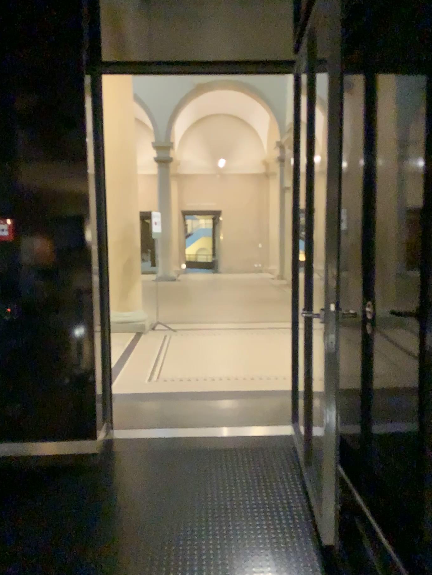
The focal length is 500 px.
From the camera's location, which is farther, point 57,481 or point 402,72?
point 57,481

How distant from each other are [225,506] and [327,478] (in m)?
0.73

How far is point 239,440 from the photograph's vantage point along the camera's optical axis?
11.3ft

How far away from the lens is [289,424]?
11.6 ft

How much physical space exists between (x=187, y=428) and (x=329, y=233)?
2137 millimetres

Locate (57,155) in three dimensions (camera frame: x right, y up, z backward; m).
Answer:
(-0.98, 0.82, -3.10)

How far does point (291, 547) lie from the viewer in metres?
2.36

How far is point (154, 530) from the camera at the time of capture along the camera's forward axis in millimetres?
2486

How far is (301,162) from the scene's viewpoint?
3056 mm

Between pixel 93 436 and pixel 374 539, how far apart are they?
1.85 meters

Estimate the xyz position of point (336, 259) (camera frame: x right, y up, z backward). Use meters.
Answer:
(0.52, 0.12, -2.14)

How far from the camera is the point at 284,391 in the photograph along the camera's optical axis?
4.53 metres

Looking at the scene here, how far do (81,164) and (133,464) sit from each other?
74.8 inches

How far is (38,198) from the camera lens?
3122 mm

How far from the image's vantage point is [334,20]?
6.63ft

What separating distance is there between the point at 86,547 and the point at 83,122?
2.36m

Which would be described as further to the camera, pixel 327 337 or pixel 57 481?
pixel 57 481

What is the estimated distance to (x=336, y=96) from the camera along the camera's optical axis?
6.82ft

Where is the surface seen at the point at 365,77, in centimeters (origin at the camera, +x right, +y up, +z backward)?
(63, 90, -212)

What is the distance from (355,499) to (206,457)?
1.19 metres
